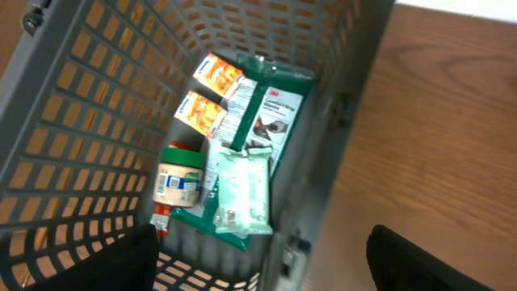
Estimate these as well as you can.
Query: Along the tool's pointing axis, how far past the tip is the pale green packet at (243, 212)? Answer in metres. Format: JSON
Result: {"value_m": 0.236}
Query: How far off are the gripper fingertips from the barcode at (162, 182)? Answer in metres. Format: JSON
Result: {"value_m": 0.316}
Query: The pale green packet at (243, 212), relative to the gripper: left side or right side? Format: JSON
Result: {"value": "left"}
